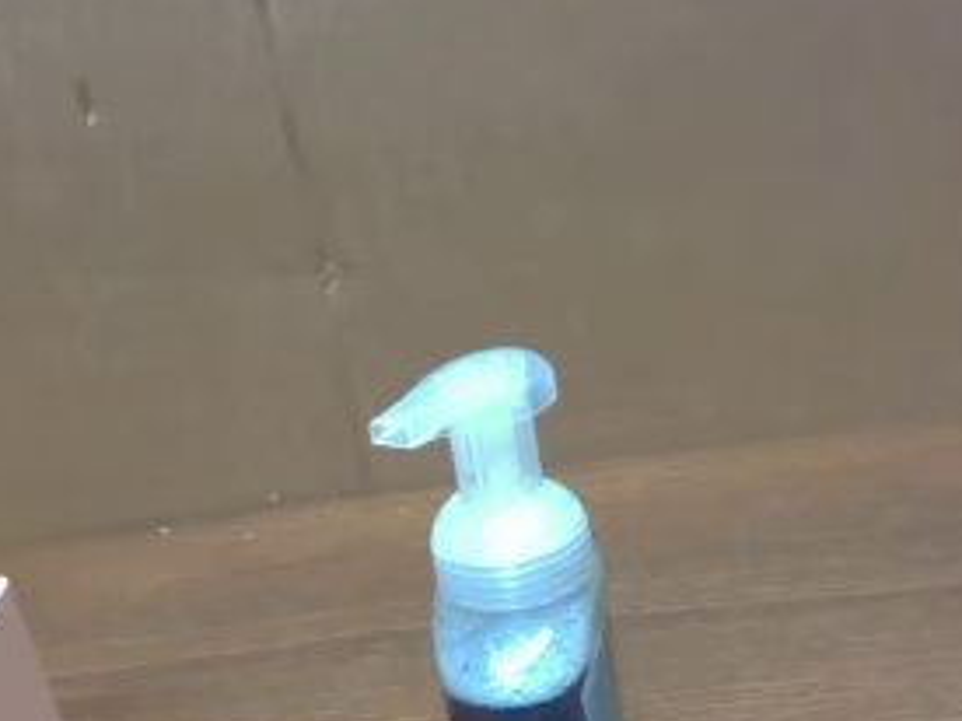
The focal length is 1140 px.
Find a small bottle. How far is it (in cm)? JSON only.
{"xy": [522, 649], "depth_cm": 28.2}
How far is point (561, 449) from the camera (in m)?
0.62
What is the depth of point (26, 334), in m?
0.63
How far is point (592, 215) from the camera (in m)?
0.56
